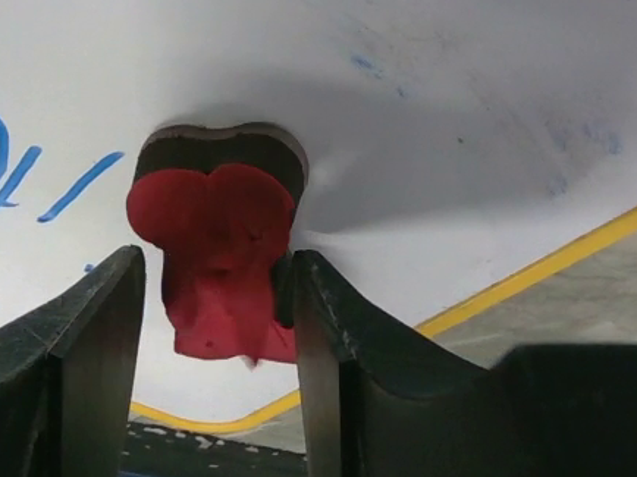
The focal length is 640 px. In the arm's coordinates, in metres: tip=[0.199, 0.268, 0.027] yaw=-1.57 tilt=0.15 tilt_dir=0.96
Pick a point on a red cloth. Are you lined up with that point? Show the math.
Red cloth: pixel (213, 217)
Where the gripper would land: (220, 261)
Error right in the picture ≈ 0.000 m
Error up in the picture ≈ 0.023 m
Picture right, in the arm's axes = (cos(yaw), sin(yaw)) = (cos(-1.57), sin(-1.57)) = (0.001, -1.000)
Picture up, in the arm's axes = (-sin(yaw), cos(yaw)) = (1.000, 0.001)
Move = error right · picture right + error up · picture up = 0.000 · (0.001, -1.000) + 0.023 · (1.000, 0.001) = (0.023, 0.000) m
Target = tip + move = (0.199, 0.268) + (0.023, 0.000) = (0.222, 0.268) m
Length of the move = √(0.023² + 0.000²) = 0.023 m
Lined up (within 0.02 m)? 0.023 ≥ 0.02, so no
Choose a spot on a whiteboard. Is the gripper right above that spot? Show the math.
Whiteboard: pixel (524, 15)
Where the gripper would land: (220, 261)
Error right in the picture ≈ 0.054 m
Error up in the picture ≈ 0.059 m
Picture right, in the arm's axes = (cos(yaw), sin(yaw)) = (cos(-1.57), sin(-1.57)) = (0.001, -1.000)
Picture up, in the arm's axes = (-sin(yaw), cos(yaw)) = (1.000, 0.001)
Move = error right · picture right + error up · picture up = 0.054 · (0.001, -1.000) + 0.059 · (1.000, 0.001) = (0.059, -0.054) m
Target = tip + move = (0.199, 0.268) + (0.059, -0.054) = (0.258, 0.214) m
Length of the move = √(0.059² + (-0.054)²) = 0.080 m
Lined up (within 0.02 m)? 0.080 ≥ 0.02, so no
